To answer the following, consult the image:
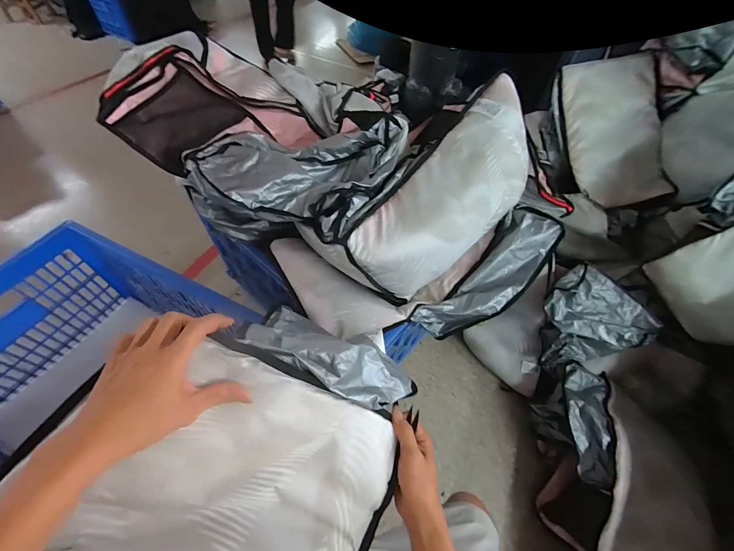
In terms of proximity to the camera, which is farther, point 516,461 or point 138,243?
point 138,243

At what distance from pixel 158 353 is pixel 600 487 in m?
1.156

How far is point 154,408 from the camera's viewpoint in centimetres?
29.0

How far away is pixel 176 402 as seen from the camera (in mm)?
304

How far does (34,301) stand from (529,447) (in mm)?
1617

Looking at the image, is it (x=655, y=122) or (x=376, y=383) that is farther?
(x=655, y=122)

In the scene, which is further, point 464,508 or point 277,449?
point 464,508

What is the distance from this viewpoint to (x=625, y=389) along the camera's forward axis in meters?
1.071

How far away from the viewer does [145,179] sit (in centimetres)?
189.3

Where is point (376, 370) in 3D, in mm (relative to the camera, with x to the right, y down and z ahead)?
(13, 135, 442)

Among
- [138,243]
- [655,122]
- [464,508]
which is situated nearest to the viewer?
[464,508]

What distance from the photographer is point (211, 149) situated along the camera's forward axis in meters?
0.653

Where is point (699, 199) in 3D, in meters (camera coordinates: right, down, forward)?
(1.072, -0.244, 0.999)

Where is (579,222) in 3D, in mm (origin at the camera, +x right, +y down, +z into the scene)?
(774, -192, 1130)

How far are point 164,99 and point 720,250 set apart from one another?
1.468m

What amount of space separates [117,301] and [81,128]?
1369mm

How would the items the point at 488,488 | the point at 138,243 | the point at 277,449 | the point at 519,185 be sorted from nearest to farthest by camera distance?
the point at 277,449 → the point at 519,185 → the point at 488,488 → the point at 138,243

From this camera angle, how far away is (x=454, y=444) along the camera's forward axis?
1088mm

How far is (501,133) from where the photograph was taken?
0.651 metres

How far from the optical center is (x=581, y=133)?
3.965ft

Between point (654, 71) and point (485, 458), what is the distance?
1558 mm

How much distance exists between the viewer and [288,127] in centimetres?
77.1

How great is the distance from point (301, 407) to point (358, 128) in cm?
58.4
